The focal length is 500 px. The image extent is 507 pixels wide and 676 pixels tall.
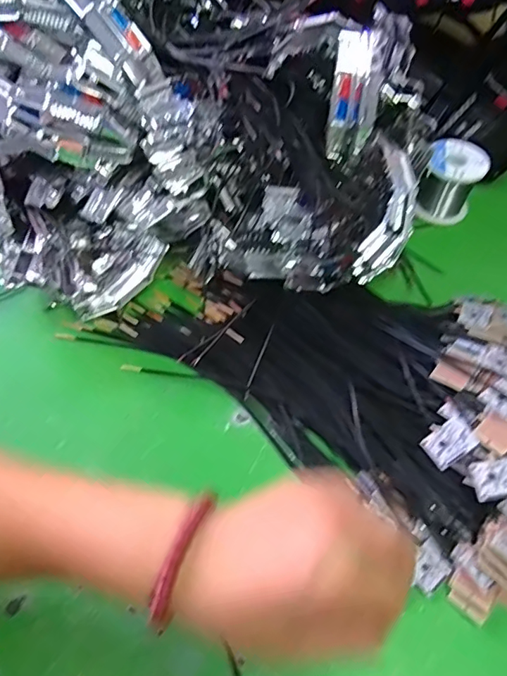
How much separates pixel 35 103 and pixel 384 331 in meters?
0.336

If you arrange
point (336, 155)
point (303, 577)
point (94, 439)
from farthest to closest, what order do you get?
point (336, 155) > point (94, 439) > point (303, 577)

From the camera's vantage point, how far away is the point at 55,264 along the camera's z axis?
0.457m

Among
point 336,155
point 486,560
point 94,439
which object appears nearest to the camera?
point 486,560

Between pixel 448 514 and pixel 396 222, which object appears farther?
pixel 396 222

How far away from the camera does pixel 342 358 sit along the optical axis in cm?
42.2

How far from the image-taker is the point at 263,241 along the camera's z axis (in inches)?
17.92

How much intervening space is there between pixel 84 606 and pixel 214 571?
158 mm

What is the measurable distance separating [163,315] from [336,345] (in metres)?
0.160

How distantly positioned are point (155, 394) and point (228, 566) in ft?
0.678

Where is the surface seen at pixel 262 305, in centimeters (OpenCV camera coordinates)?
(0.8, -2.9, 45.0)

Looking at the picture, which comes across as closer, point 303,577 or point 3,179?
point 303,577

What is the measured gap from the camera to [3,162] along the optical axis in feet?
1.585

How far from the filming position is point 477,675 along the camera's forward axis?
1.062ft

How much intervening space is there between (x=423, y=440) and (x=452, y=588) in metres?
0.100

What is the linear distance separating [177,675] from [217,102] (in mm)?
412

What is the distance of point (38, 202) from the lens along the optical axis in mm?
457

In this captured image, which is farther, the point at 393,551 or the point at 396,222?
the point at 396,222

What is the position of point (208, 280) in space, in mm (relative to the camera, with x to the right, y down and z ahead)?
(-41, -53, 464)

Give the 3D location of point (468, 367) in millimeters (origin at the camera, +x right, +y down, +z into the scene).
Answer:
(167, 23, 391)

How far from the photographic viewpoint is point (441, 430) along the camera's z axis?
0.374 metres

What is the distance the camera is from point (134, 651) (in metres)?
0.320

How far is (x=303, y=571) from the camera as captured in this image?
0.221 metres
